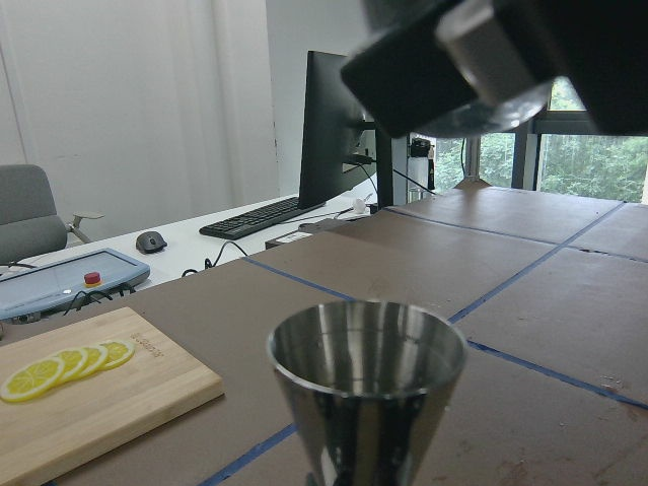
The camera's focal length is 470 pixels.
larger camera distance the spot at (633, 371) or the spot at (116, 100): the spot at (116, 100)
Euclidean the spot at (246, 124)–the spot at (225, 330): 81.3 inches
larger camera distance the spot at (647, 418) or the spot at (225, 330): the spot at (225, 330)
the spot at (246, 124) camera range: 98.2 inches
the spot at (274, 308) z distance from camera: 25.1 inches
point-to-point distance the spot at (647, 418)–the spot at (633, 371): 3.0 inches
